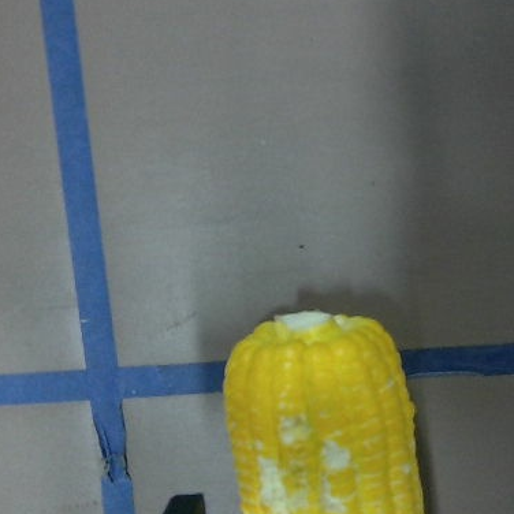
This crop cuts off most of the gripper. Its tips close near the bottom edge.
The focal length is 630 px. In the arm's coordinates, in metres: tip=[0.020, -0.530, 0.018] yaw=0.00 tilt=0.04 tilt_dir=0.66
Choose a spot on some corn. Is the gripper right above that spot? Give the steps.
Corn: at (316, 394)
Spot straight below the gripper: (394, 507)
Error right in the picture ≈ -0.018 m
Error up in the picture ≈ 0.031 m
Picture right, in the arm's axes = (cos(yaw), sin(yaw)) = (cos(0.00), sin(0.00)) = (1.000, 0.000)
Picture up, in the arm's axes = (-sin(yaw), cos(yaw)) = (0.000, 1.000)
Move = error right · picture right + error up · picture up = -0.018 · (1.000, 0.000) + 0.031 · (0.000, 1.000) = (-0.018, 0.031) m
New position = tip + move = (0.020, -0.530) + (-0.018, 0.031) = (0.002, -0.499) m
Distance to move = √((-0.018)² + 0.031²) = 0.036 m
Lined up (within 0.02 m)? 0.036 ≥ 0.02, so no
